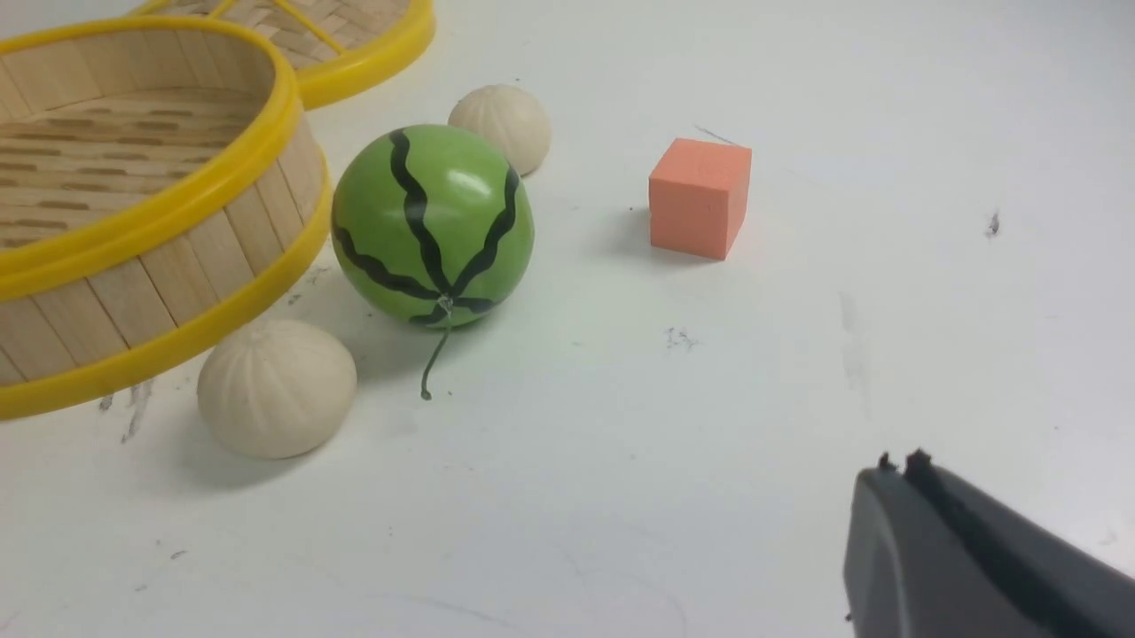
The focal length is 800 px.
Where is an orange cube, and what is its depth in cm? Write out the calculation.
Position in the image: (699, 178)
Opposite edges: (689, 253), (704, 142)
Span in pixels = sqrt((704 - 689)**2 + (253 - 142)**2) = 112 px
Actual span ~ 4.7 cm
Depth = focal length * actual span / span in pixels = 800 * 4.7 / 112 = 33.6 cm
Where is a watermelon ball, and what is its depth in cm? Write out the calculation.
Position in the image: (431, 213)
Opposite edges: (377, 139), (487, 312)
Span in pixels = sqrt((487 - 377)**2 + (312 - 139)**2) = 205 px
Actual span ~ 7.2 cm
Depth = focal length * actual span / span in pixels = 800 * 7.2 / 205 = 28.1 cm
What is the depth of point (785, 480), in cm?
25.2
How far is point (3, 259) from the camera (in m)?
0.268
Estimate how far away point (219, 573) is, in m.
0.247
